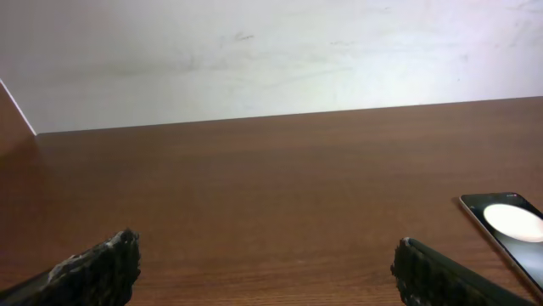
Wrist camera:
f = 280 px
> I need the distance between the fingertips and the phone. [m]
0.346
